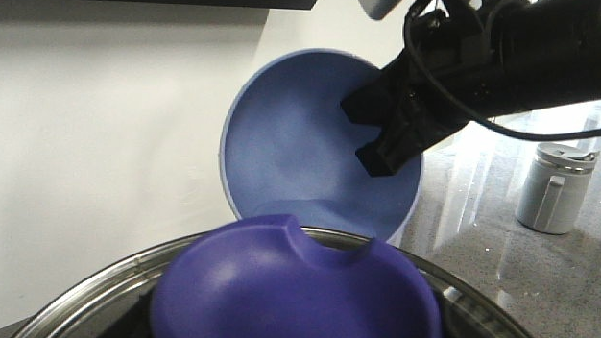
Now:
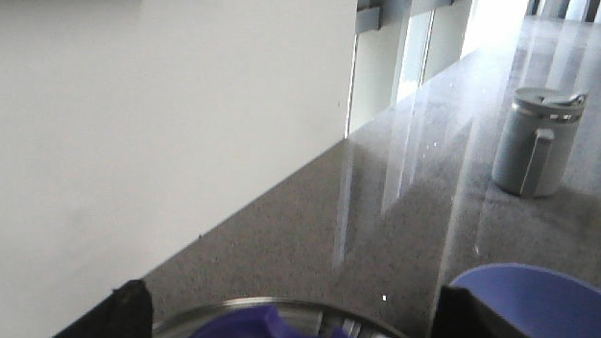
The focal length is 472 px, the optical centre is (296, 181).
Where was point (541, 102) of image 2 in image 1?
[560, 155]
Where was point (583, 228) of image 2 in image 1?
[583, 262]
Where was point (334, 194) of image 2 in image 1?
hidden
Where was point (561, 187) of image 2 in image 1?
[572, 229]
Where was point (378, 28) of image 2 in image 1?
hidden
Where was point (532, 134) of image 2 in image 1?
[548, 180]
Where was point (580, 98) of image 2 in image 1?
[592, 155]
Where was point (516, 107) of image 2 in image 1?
[537, 158]
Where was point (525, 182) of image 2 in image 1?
[538, 219]
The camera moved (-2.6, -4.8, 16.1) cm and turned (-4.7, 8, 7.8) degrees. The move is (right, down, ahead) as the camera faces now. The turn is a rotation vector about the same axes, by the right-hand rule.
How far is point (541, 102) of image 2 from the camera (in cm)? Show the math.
Match in image 1: (560, 155)
Lens distortion: small
With the camera's turn undone = (560, 155) rotated by (4.7, -8, -7.8) degrees = (474, 89)
Shift in x = 474 - 541 = -67 px
Pixels from centre = 474 - 296 = 178 px
Depth = (focal length * move right - pixels from centre * move ahead) / shift = (472 * (-2.6) - 178 * 16.1) / (-67) = (-1227.2 - 2865.8) / (-67) = -4093 / (-67) = 61.1 cm
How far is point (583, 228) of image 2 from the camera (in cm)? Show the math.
Match in image 1: (583, 262)
Lens distortion: small
With the camera's turn undone = (583, 262) rotated by (4.7, -8, -7.8) degrees = (503, 186)
Shift in x = 503 - 583 = -80 px
Pixels from centre = 503 - 296 = 207 px
Depth = (focal length * move right - pixels from centre * move ahead) / shift = (472 * (-2.6) - 207 * 16.1) / (-80) = (-1227.2 - 3332.7) / (-80) = -4559.9 / (-80) = 57.0 cm
